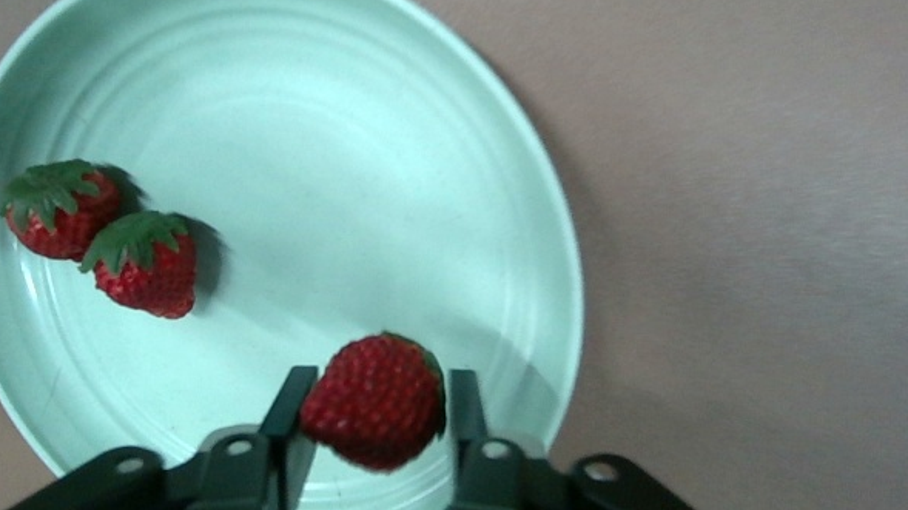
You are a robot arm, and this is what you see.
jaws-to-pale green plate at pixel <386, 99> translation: 0.0 cm to the right, 9.0 cm up, 2.2 cm forward.
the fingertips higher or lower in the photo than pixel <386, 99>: Lower.
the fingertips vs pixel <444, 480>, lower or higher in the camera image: Higher.
